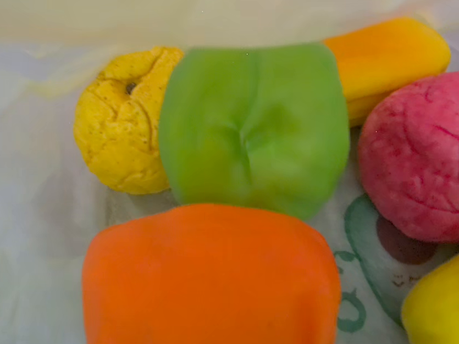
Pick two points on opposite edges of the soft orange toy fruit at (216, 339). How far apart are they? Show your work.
True span ≈ 4.9 cm
Opposite edges: (87, 339), (335, 339)
Apparent span = 335 − 87 = 248 px
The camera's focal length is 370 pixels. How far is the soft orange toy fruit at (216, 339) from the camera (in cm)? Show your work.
Depth = focal length × true span ÷ apparent span = 370 × 4.9 ÷ 248 = 7.3 cm
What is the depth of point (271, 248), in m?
0.078
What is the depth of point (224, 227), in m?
0.082
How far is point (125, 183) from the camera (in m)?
0.181
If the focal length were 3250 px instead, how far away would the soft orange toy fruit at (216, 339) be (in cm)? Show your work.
Depth = focal length × true span ÷ apparent span = 3250 × 4.9 ÷ 248 = 64.2 cm
